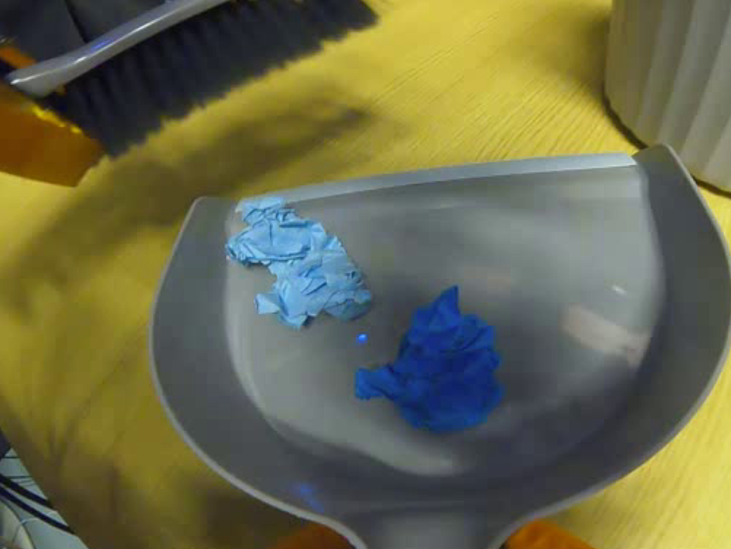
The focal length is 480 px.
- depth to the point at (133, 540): 166 mm.
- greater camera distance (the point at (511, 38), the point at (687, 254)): The point at (511, 38).
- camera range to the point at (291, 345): 175 mm.
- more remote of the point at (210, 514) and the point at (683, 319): The point at (210, 514).
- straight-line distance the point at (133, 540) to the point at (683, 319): 253 mm.
